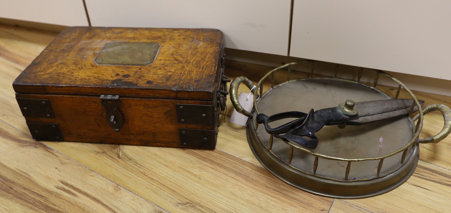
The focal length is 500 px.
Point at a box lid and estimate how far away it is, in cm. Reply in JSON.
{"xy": [131, 63], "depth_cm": 93.2}
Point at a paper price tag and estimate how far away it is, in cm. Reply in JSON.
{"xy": [246, 106], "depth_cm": 101.0}
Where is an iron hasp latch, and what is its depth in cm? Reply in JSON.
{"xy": [112, 111], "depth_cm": 89.9}
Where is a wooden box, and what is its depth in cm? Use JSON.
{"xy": [126, 86], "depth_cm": 87.4}
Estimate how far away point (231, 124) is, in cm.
101.1
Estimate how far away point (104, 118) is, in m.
0.920
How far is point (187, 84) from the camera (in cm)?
87.5
